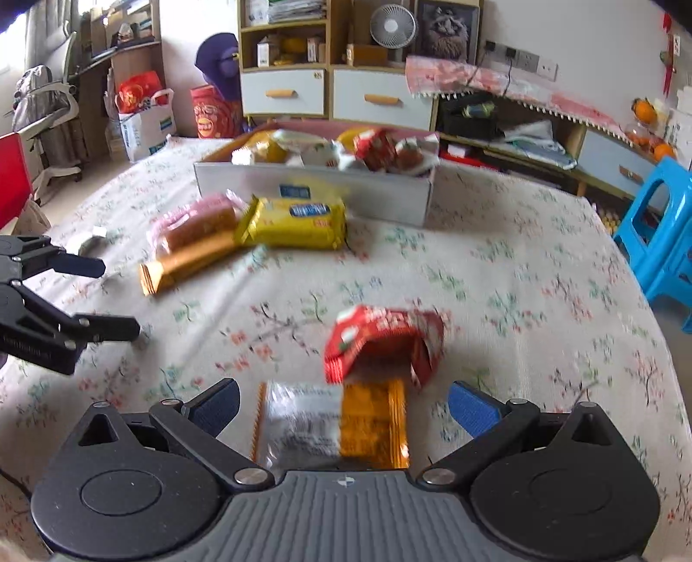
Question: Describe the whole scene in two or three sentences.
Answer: A table covered with a white floral cloth holds several wrapped snacks and an open box filled with more packets. A black gripper with blue fingertip pads reaches in from the bottom, and part of another black robotic gripper is visible on the left. Behind the table are a desk with drawers and shelves, a small fan, an office chair and blue plastic stools.

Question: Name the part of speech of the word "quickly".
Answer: The word "quickly" is an adverb.

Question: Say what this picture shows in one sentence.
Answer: A robot gripper is positioned over a table with a floral cloth, where several wrapped snacks lie in front of an open box holding more packets.

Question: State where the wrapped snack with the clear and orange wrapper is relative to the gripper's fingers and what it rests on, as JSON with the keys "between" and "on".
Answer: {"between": "the gripper's blue-tipped fingers", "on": "the floral tablecloth"}

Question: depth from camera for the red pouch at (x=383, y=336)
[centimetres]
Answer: 15.6

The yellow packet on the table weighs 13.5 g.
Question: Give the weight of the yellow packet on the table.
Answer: The yellow packet weighs 13.5 g.

